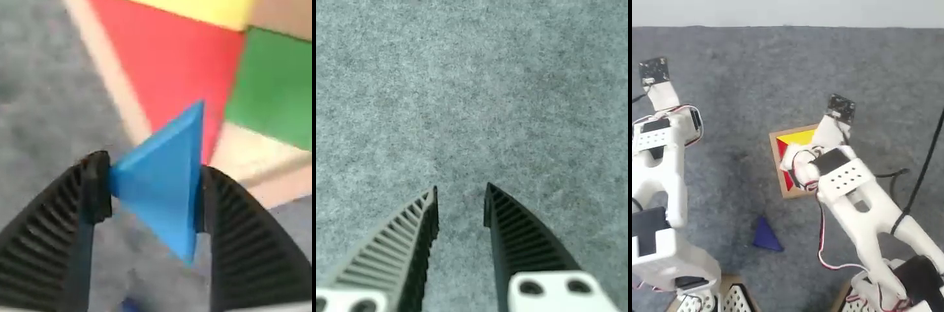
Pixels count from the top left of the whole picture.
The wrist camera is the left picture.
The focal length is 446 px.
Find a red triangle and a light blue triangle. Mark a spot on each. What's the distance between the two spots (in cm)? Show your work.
Red triangle: at (161, 59), depth ~ 19.7 cm
Light blue triangle: at (171, 211), depth ~ 12.3 cm
Offset across the image ~ 4.9 cm
Depth offset = 19.7 - 12.3 = 7.4 cm
Distance = sqrt(offset across the image**2 + depth offset**2) = sqrt(4.9**2 + 7.4**2) = 8.9 cm
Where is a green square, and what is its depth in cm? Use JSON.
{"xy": [290, 84], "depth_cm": 17.4}
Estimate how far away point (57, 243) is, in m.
0.09
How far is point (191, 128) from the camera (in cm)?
11.4
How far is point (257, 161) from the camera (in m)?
0.19
